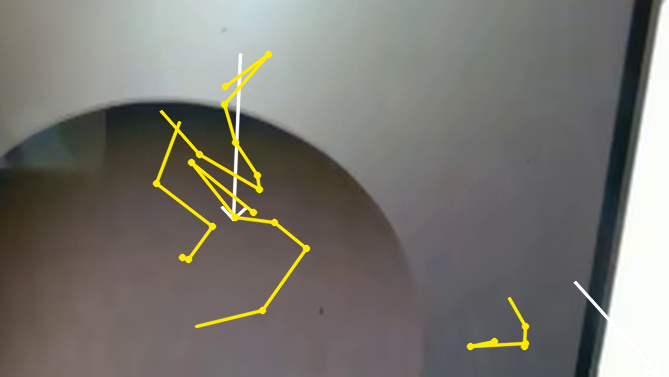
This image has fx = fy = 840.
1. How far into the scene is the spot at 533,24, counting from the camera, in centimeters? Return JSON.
{"value_cm": 7.3}
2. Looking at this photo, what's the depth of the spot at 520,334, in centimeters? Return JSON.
{"value_cm": 7.9}
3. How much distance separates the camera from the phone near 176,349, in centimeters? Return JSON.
{"value_cm": 7.6}
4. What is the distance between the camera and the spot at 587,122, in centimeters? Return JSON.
{"value_cm": 7.6}
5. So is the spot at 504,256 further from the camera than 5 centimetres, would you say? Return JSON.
{"value": true}
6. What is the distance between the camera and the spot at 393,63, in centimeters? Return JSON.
{"value_cm": 7.2}
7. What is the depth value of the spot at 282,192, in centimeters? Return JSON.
{"value_cm": 7.4}
